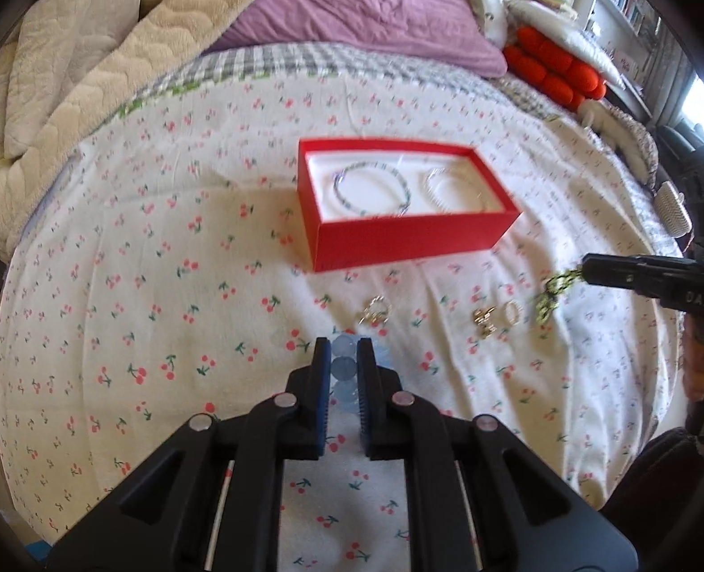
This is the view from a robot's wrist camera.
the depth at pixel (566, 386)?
16.9 centimeters

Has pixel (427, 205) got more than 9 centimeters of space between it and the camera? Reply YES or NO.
YES

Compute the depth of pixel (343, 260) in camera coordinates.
19.9 centimeters

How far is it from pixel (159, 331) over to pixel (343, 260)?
14.5 centimeters

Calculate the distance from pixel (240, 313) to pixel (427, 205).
16.5 centimeters

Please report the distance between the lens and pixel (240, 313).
17.4 centimeters

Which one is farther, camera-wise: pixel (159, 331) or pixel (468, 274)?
pixel (468, 274)

